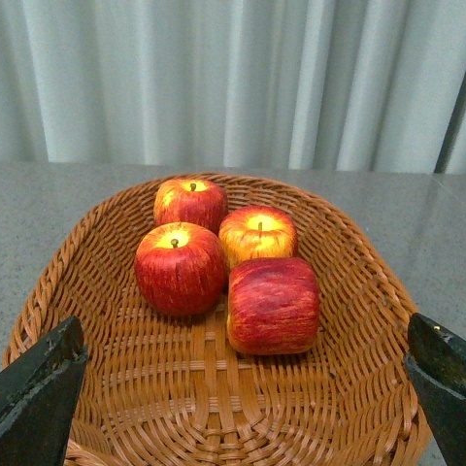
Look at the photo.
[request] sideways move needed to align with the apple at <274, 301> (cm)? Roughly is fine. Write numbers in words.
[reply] four centimetres right
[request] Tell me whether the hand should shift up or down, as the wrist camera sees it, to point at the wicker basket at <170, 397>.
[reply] down
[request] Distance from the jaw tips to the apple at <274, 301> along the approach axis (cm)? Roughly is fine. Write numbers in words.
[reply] eleven centimetres
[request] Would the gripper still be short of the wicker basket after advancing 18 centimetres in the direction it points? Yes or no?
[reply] no
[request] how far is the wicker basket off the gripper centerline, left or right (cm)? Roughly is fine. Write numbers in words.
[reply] three centimetres left
